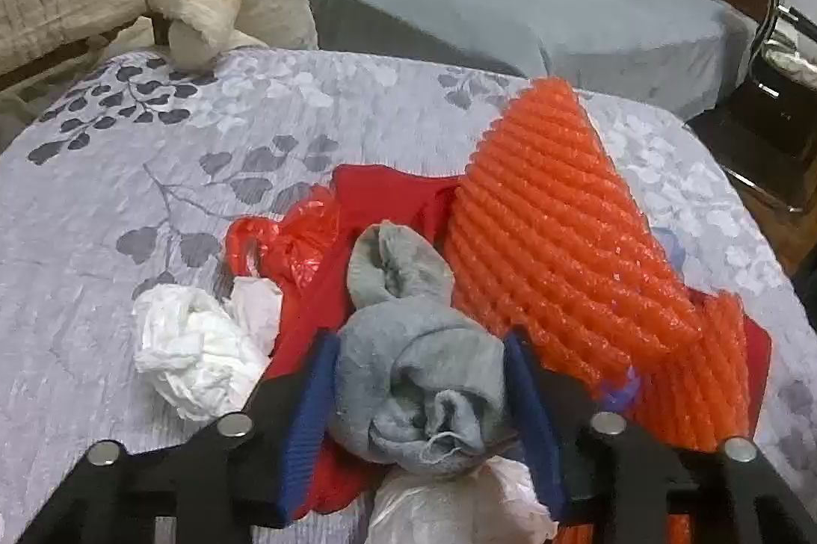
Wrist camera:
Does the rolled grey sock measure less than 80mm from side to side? yes
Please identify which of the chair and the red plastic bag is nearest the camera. the red plastic bag
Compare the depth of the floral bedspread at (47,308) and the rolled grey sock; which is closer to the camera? the rolled grey sock
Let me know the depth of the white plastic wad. ~98mm
